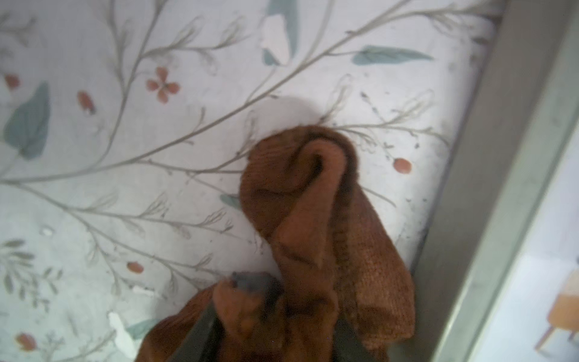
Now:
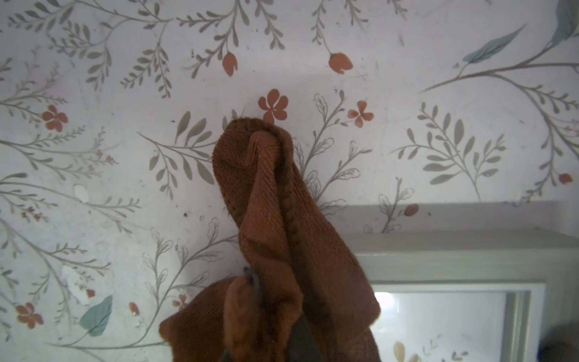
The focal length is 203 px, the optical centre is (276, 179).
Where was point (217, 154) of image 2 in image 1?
moved
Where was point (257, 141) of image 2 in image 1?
moved
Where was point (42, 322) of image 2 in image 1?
out of view
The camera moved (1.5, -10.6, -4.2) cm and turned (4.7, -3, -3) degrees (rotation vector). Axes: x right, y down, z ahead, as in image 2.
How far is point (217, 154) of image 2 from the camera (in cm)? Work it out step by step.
Same point in image 1: it moved, so can't triangulate
Estimated depth ≈ 10.4 cm
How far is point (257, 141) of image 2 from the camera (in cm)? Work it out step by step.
Same point in image 1: it moved, so can't triangulate
Estimated depth ≈ 9.5 cm
